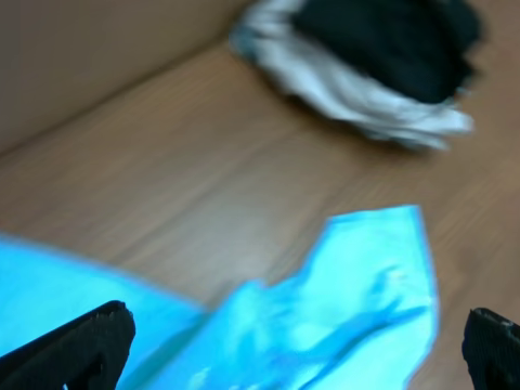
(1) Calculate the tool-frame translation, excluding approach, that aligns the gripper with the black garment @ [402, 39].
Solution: right by 10.6 cm, then up by 5.8 cm
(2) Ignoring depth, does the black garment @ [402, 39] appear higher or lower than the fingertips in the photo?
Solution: higher
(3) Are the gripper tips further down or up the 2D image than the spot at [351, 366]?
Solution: up
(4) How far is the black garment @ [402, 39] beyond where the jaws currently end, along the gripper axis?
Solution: about 32.4 cm
